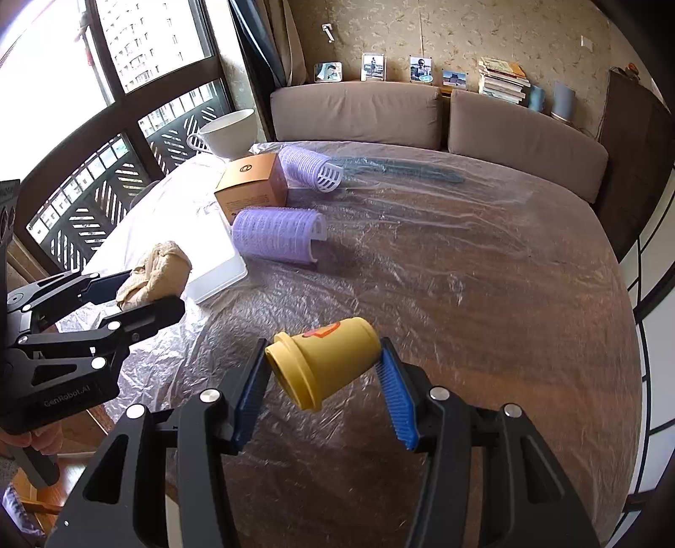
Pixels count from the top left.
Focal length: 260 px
In the real scene, the point at (247, 174) and the point at (350, 108) are separated by 1.163m, point to point.
Going straight from the point at (422, 153) to the point at (431, 111) covers 0.957m.
The distance of the point at (407, 267) from the point at (444, 187) is about 0.120m.
The range offset of the point at (247, 174) beyond the point at (124, 275) is 0.070m.
Between the point at (431, 111) and the point at (422, 153), the nearer to the camera turns out to be the point at (422, 153).
The nearer to the camera, of the point at (350, 108) and the point at (407, 267), is the point at (407, 267).
